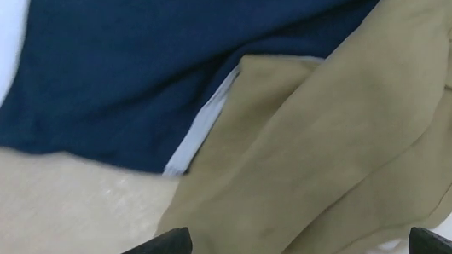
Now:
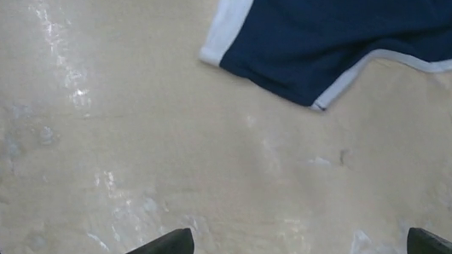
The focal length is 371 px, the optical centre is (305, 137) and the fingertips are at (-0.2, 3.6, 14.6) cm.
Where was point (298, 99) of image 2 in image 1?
[140, 165]
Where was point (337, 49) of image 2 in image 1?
[184, 74]
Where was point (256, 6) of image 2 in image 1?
[33, 32]
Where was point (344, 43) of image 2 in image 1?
[194, 63]
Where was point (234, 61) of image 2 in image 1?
[16, 131]
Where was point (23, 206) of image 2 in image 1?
out of view
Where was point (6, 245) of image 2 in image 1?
out of view
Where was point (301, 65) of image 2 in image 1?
[131, 112]
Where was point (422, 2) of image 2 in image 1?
out of view
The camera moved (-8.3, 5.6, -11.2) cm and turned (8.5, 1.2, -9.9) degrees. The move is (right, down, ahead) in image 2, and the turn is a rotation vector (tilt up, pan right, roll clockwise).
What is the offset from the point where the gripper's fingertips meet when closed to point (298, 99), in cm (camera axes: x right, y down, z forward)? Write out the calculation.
In image 1: (140, 165)
Lens distortion: small
Corrected for the turn = (140, 165) rotated by (-8.5, -1.2, 9.9) degrees = (121, 191)
Disparity in x = 121 - 298 = -177 px
Pixels from centre = 121 - 305 = -184 px
Depth = (focal length * move right - pixels from centre * move ahead) / disparity = (371 * (-8.3) - (-184) * (-11.2)) / (-177) = (-3079.3 - 2060.8) / (-177) = -5140.1 / (-177) = 29.0 cm
Right of the camera = (x - centre x) * depth / focal length = (298 - 305) * 29.0 / 371 = -0.5 cm
Down from the camera = (y - centre y) * depth / focal length = (99 - 137) * 29.0 / 371 = -3.0 cm
From the fingertips = (right, down, depth) - fingertips = (-0.5, -3.0, 29.0) - (-0.2, 3.6, 14.6) = (-0.3, -6.6, 14.4) cm
Between the fingers? no
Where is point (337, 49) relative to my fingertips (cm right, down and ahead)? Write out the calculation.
In image 1: (184, 74)
Lens distortion: small
Corrected for the turn = (184, 74) rotated by (-8.5, -1.2, 9.9) degrees = (185, 109)
Disparity in x = 185 - 337 = -152 px
Pixels from centre = 185 - 305 = -120 px
Depth = (focal length * move right - pixels from centre * move ahead) / disparity = (371 * (-8.3) - (-120) * (-11.2)) / (-152) = (-3079.3 - 1344) / (-152) = -4423.3 / (-152) = 29.1 cm
Right of the camera = (x - centre x) * depth / focal length = (337 - 305) * 29.1 / 371 = 2.5 cm
Down from the camera = (y - centre y) * depth / focal length = (49 - 137) * 29.1 / 371 = -6.9 cm
From the fingertips = (right, down, depth) - fingertips = (2.5, -6.9, 29.1) - (-0.2, 3.6, 14.6) = (2.7, -10.5, 14.5) cm
Between the fingers? no
